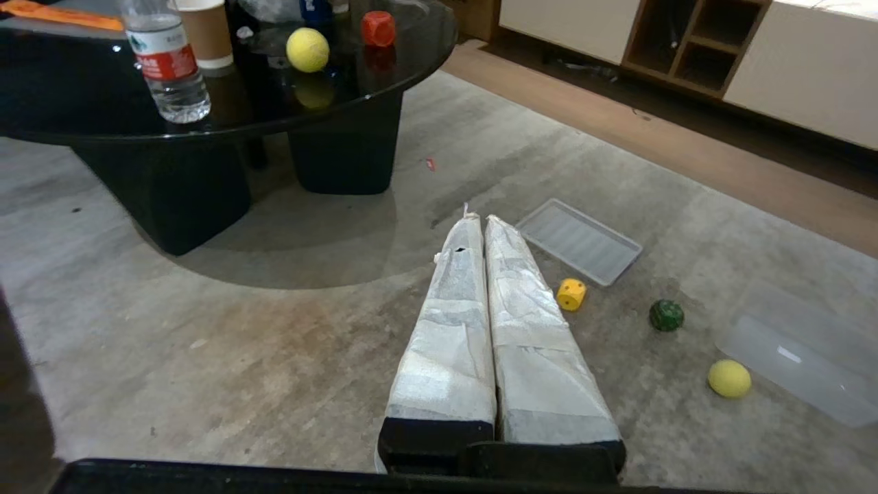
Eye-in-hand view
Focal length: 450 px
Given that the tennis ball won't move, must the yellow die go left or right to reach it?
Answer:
Left.
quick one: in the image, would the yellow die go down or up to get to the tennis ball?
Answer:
Up.
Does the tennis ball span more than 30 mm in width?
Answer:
Yes.
